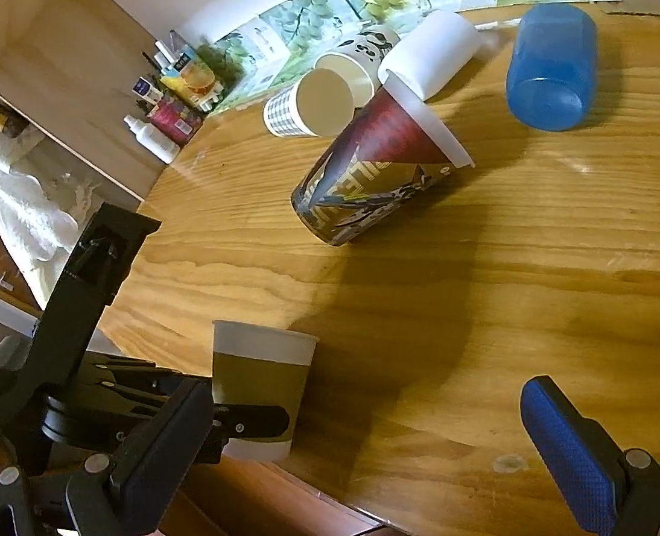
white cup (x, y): (432, 53)
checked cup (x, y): (309, 104)
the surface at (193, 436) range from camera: 96 millimeters.
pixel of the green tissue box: Not in the image.
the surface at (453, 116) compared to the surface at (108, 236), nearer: The surface at (108, 236).
